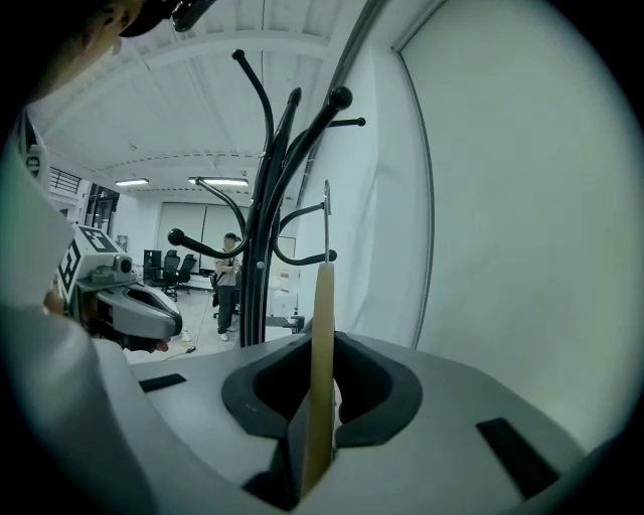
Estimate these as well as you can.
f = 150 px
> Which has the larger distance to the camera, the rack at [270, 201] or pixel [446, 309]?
pixel [446, 309]
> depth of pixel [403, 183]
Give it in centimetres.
36.1 cm
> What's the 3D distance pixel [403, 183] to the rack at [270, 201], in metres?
0.351 m
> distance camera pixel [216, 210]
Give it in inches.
141.2 in
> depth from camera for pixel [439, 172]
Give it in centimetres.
33.3 cm
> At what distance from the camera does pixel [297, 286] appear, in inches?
74.8 in
